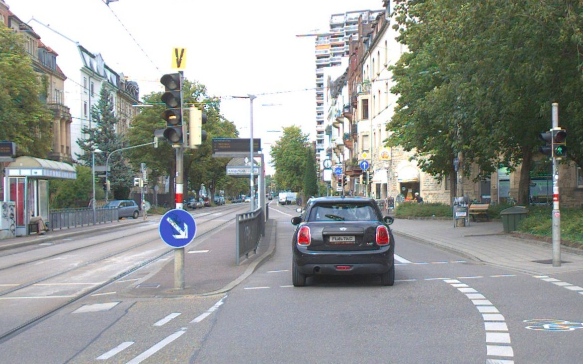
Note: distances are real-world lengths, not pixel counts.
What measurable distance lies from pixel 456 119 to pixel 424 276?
15156mm

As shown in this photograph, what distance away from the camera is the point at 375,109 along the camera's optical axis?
75902mm

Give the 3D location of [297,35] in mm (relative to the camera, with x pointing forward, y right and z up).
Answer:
(34373, 272, 5970)

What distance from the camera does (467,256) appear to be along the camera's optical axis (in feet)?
67.9

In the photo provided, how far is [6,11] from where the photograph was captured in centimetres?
6926

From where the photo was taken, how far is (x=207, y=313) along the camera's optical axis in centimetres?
1045

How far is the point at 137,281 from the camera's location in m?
14.9

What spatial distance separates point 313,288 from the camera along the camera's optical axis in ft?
42.0

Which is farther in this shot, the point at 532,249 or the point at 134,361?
the point at 532,249

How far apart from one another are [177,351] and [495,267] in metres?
10.2

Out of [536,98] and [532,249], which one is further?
[536,98]

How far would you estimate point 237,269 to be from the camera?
631 inches

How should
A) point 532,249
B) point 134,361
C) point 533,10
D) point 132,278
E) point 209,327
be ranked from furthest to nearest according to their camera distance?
point 532,249 → point 533,10 → point 132,278 → point 209,327 → point 134,361

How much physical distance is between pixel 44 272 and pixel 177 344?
1020 cm

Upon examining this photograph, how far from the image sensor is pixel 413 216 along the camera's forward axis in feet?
146

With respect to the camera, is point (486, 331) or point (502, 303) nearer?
point (486, 331)

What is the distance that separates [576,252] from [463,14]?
616cm

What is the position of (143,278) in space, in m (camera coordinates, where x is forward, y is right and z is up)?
(15.18, -2.74, -1.72)

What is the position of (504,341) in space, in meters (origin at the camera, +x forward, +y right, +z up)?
(8.17, 2.20, -1.58)

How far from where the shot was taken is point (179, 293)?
12.6m

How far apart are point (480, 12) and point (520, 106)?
4.22 m

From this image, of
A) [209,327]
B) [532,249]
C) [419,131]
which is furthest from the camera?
[419,131]

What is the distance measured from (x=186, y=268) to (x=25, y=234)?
1734 centimetres
